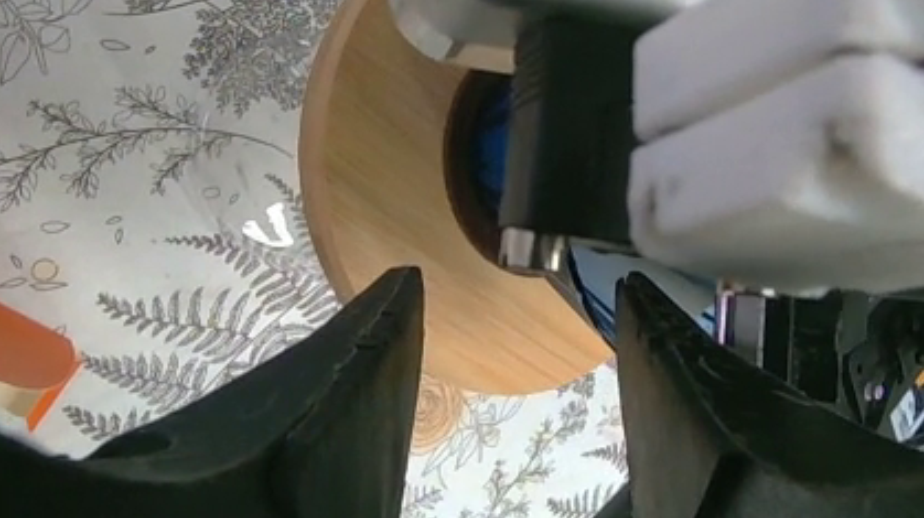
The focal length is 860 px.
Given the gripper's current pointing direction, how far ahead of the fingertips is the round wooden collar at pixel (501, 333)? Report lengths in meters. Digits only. 0.024
